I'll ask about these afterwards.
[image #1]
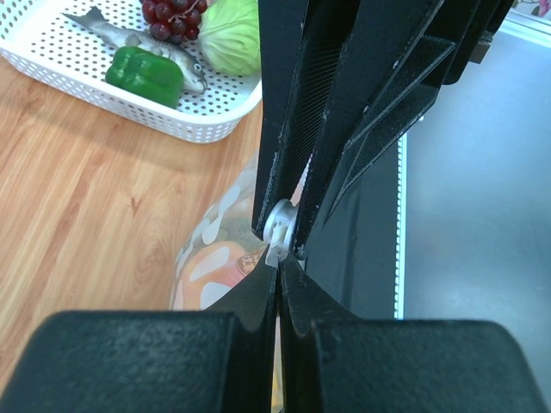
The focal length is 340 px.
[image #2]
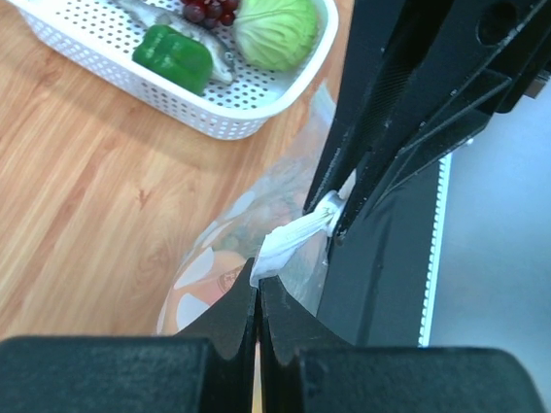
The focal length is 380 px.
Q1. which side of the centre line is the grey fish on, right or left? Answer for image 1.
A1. left

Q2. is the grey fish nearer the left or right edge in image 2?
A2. left

